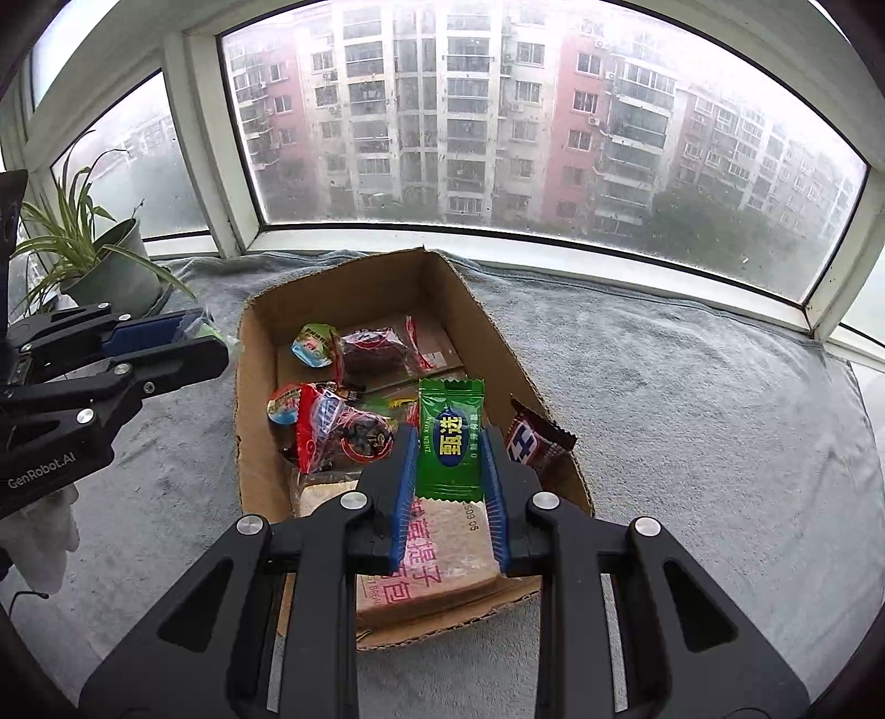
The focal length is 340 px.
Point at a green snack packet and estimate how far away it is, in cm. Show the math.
Position in the image: (449, 402)
Edges: (449, 500), (451, 380)
Size in pixels = sqrt((451 - 449)**2 + (500 - 380)**2) = 120 px
Real size ~ 4.6 cm
Depth = focal length * real size / size in pixels = 340 * 4.6 / 120 = 13.0 cm
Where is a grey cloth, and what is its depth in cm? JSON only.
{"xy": [720, 425], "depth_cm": 22.9}
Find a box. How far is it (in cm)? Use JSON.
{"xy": [358, 293], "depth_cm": 28.5}
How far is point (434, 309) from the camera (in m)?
0.306
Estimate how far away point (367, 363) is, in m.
0.247
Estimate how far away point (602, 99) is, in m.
0.228
